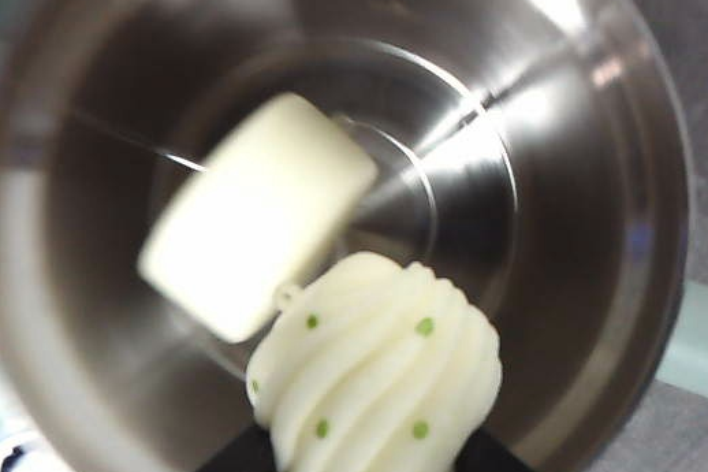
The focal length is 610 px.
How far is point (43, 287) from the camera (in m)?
0.14
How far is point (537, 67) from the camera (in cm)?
13.8
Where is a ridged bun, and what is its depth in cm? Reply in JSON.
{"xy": [377, 407], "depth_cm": 10.0}
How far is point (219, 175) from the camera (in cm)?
14.1
